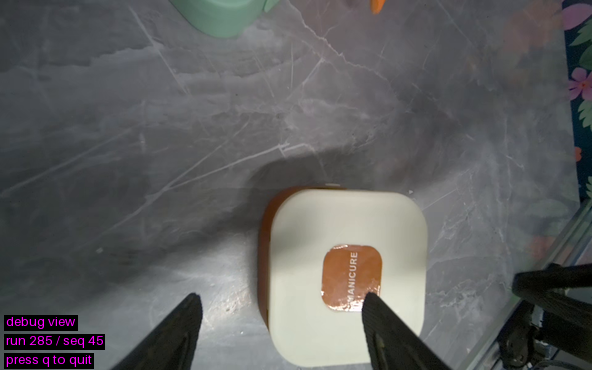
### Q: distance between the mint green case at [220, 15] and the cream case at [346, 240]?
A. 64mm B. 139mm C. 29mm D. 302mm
B

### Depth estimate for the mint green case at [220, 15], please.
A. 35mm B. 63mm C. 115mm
C

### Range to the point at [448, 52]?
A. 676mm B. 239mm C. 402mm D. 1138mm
B

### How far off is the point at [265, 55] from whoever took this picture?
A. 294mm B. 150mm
B

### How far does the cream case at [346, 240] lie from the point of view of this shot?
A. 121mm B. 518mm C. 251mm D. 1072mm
A

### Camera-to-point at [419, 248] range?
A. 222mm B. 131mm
B

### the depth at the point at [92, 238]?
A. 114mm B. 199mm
A

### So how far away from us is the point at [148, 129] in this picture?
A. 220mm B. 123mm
B

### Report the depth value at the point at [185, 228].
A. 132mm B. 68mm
A

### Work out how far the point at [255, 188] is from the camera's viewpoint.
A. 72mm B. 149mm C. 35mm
B

